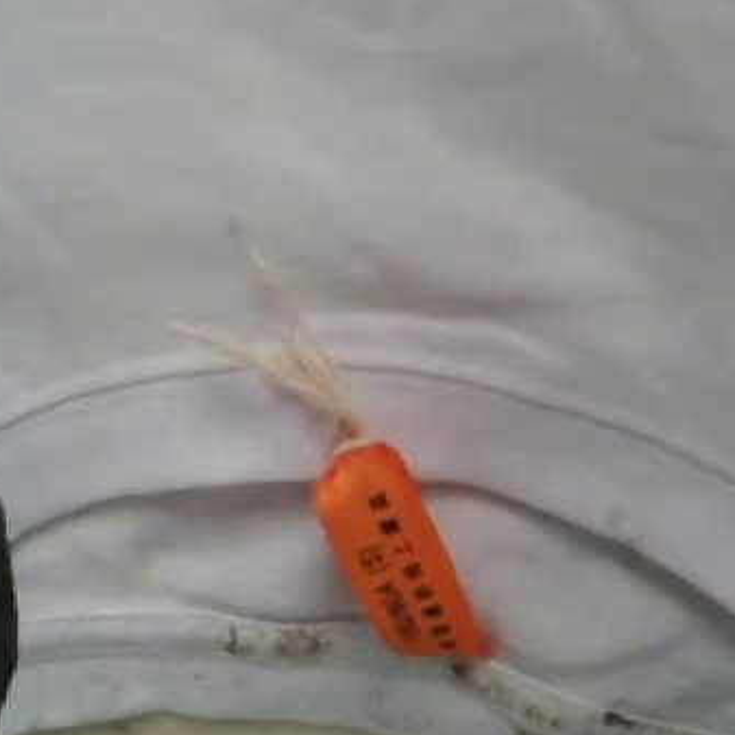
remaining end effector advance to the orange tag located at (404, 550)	3 centimeters
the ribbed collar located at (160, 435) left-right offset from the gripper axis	left by 4 centimeters
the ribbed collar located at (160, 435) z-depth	17 centimeters
